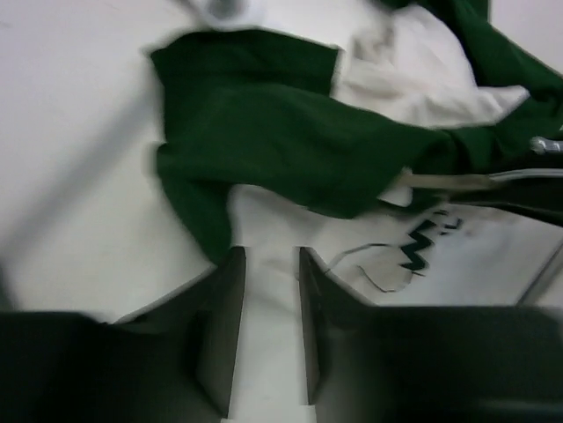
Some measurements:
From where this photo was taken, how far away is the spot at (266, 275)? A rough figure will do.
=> About 31 cm.
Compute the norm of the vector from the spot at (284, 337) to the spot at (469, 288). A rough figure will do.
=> About 19 cm.
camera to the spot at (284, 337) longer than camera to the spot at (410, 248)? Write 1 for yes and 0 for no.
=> 1
